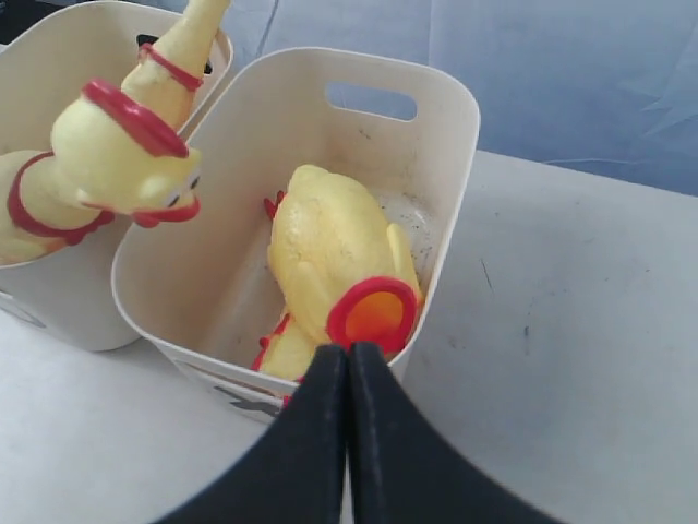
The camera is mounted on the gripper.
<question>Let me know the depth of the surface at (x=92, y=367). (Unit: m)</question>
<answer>about 0.412 meters</answer>
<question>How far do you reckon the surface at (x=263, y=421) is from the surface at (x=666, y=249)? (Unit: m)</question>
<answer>about 0.352 meters</answer>
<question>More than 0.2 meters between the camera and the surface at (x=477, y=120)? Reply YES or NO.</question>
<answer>YES</answer>
